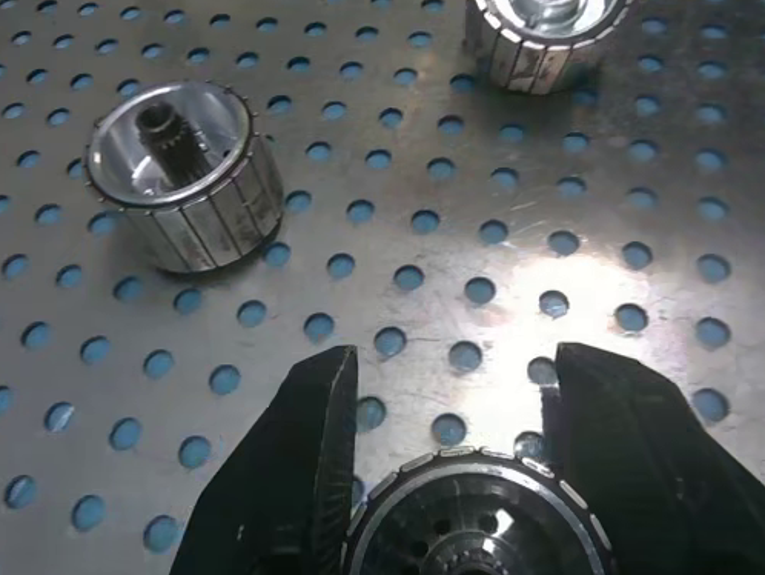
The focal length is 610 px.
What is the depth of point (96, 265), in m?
0.137
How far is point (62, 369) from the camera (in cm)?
12.5
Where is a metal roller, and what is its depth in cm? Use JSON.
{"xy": [178, 159], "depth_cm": 11.7}
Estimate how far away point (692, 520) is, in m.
0.066
